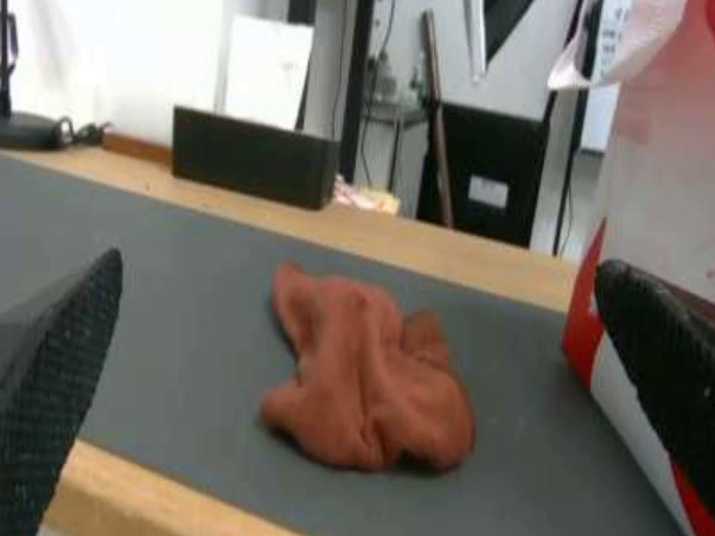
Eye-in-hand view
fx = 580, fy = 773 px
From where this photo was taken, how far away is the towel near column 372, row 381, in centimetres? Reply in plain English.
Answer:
The camera sees the towel near column 372, row 381 at a depth of 32.4 cm.
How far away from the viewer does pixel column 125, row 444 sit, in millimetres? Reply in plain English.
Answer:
Pixel column 125, row 444 is at a depth of 280 mm.
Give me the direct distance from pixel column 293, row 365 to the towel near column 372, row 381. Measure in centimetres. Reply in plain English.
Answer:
The towel near column 372, row 381 lies at a distance from pixel column 293, row 365 of about 8.5 cm.
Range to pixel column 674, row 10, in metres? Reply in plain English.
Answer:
Seen from the camera, pixel column 674, row 10 lies at a depth of 0.262 m.
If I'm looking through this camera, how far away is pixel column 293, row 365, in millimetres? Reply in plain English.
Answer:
Pixel column 293, row 365 lies at roughly 392 mm from the camera.
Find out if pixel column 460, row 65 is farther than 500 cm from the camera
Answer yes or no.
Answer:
no
